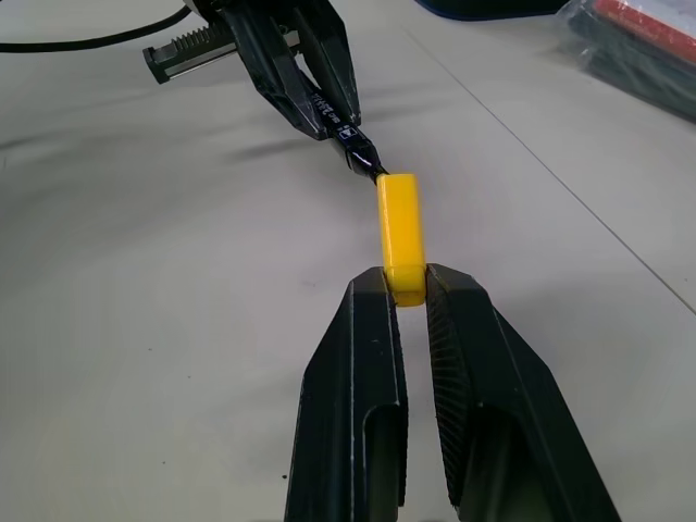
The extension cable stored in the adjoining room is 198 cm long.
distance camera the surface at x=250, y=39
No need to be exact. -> 159 mm
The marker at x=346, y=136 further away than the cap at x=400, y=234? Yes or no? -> yes
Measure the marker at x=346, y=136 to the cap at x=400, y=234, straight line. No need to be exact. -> 78 mm
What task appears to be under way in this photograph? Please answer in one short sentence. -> Two grippers appear to be fitting a yellow cap onto a black pen-like object or removing it.
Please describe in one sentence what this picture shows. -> Above a pale work surface, one black gripper holds a slim black pen-like object whose end meets a yellow cap-like piece held between the jaws of a second black gripper in the foreground.
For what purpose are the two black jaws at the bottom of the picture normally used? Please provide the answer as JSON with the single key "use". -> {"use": "grasping and holding objects"}
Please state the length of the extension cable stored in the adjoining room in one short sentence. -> The extension cable is 198 cm long.
